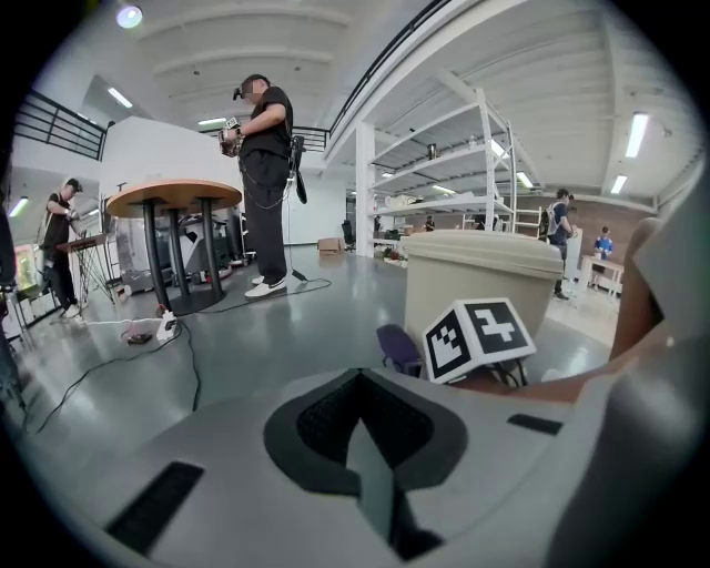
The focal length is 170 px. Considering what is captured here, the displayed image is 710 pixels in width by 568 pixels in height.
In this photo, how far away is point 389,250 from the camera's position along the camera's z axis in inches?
110.74

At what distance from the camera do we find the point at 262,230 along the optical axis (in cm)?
95.2

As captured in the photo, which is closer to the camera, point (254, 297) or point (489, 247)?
point (489, 247)

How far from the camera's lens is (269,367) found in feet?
1.614

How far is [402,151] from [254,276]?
243.1 cm

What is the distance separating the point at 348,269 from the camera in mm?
1955

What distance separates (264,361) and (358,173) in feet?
9.664

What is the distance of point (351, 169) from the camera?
435.9cm

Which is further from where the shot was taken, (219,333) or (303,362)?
(219,333)

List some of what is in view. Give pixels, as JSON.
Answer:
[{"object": "round wooden table", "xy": [172, 199]}]

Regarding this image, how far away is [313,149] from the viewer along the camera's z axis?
413.0cm

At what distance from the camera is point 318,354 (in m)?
0.577

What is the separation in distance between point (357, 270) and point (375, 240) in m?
0.856

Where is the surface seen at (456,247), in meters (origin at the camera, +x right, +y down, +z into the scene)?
(0.151, -0.057, 0.229)

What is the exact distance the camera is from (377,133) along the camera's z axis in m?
2.644

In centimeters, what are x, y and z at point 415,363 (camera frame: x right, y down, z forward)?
(10.9, 14.4, 28.4)

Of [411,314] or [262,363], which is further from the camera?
[262,363]

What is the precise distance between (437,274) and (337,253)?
3.032m
